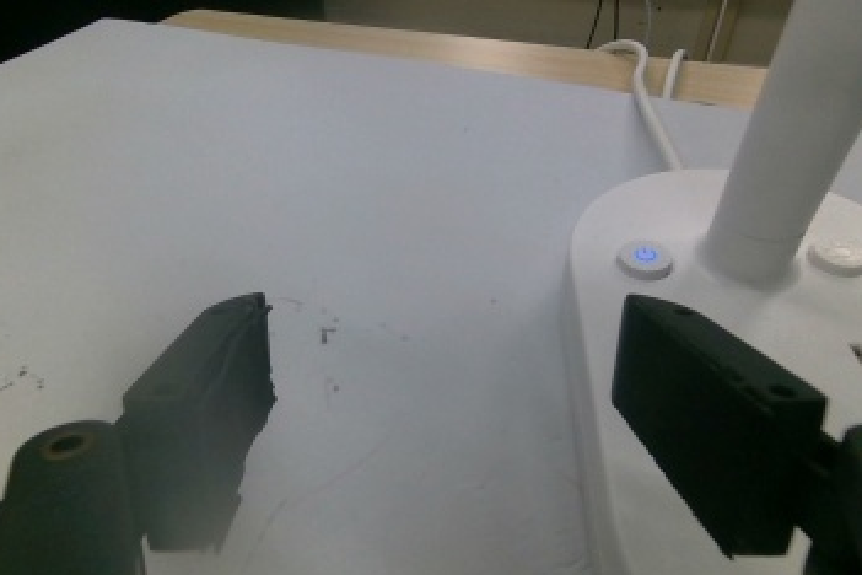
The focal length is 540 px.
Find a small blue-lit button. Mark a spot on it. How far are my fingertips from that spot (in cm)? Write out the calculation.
Where the fingertips would meet: at (436, 325), depth ≈ 11.2 cm
Small blue-lit button: at (647, 261), depth ≈ 15.8 cm
Ahead = object depth - fingertip depth = 15.8 - 11.2 = 4.6 cm
Right of the fingertips ≈ 6.6 cm
Down from the fingertips ≈ -1.6 cm
Distance = √(ahead² + right² + down²) = √(4.6² + 6.6² + (-1.6)²) = 8.2 cm
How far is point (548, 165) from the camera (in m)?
0.26
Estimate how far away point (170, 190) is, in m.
0.28
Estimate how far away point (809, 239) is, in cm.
15.9
